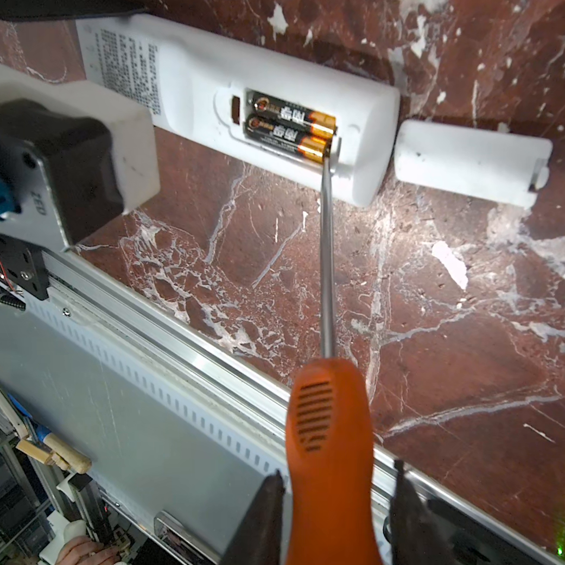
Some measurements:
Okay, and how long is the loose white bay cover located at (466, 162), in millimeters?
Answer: close to 62 millimeters
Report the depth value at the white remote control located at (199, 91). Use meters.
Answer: Looks like 0.177 meters.
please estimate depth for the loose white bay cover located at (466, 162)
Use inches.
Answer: That's 6.0 inches.
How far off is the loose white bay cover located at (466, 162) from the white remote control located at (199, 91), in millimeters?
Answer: The distance is about 128 millimeters.
